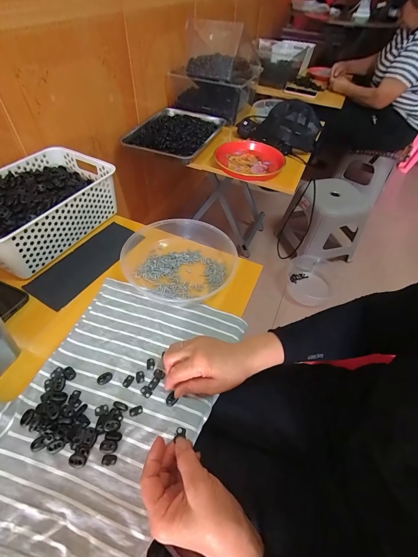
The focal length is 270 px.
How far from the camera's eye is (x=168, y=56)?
1148 mm

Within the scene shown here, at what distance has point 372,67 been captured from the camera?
1514mm

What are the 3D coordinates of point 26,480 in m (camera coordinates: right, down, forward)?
(-0.226, 0.250, 0.333)

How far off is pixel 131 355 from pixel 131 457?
0.470 ft

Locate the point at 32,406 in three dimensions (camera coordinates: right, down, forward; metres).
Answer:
(-0.254, 0.184, 0.386)

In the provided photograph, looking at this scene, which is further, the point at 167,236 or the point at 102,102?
the point at 102,102

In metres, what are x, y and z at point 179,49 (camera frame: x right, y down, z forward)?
(-0.122, -0.943, 1.109)

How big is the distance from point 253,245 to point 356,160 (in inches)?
32.39

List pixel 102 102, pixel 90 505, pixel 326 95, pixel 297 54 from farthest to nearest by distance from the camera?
1. pixel 297 54
2. pixel 326 95
3. pixel 102 102
4. pixel 90 505

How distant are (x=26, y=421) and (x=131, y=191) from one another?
37.05 inches

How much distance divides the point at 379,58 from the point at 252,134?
1031 mm

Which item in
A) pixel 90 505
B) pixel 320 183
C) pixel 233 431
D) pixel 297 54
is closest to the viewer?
pixel 90 505

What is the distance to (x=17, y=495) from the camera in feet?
1.060

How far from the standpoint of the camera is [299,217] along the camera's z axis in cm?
141.2

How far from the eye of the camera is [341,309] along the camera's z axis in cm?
42.4

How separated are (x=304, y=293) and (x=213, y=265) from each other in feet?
2.551

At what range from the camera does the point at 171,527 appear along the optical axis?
0.252 m

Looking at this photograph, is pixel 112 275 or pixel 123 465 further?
pixel 112 275

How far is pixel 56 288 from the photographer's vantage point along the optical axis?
724 millimetres

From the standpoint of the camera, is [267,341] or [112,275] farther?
[112,275]

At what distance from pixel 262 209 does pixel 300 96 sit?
0.684m

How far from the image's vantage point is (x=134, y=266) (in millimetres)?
561

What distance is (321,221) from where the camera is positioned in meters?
1.144
